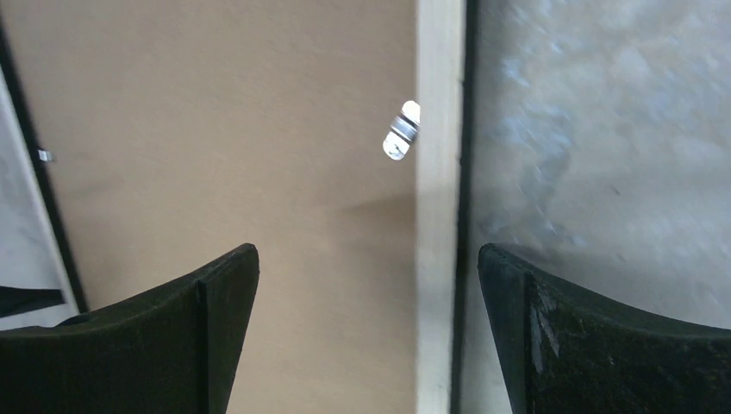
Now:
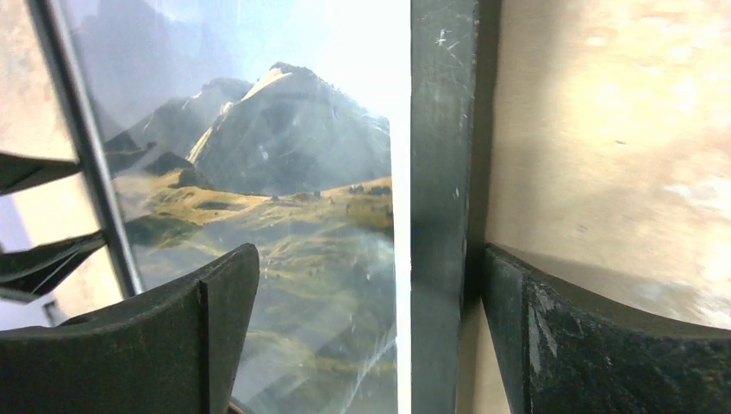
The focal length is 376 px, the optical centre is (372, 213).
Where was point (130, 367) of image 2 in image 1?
on the gripper
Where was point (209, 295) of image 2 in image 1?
on the gripper
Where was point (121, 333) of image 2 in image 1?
on the gripper
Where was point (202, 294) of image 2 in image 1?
on the gripper
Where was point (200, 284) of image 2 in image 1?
on the gripper
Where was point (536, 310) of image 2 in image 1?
on the gripper
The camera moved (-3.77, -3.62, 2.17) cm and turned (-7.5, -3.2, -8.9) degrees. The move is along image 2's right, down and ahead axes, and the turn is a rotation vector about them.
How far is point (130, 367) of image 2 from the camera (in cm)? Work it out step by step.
Same point in image 1: it moves with the camera, so can't triangulate
Depth ≈ 7.0 cm
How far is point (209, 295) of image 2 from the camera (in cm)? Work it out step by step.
Same point in image 1: it moves with the camera, so can't triangulate
Depth ≈ 10.4 cm
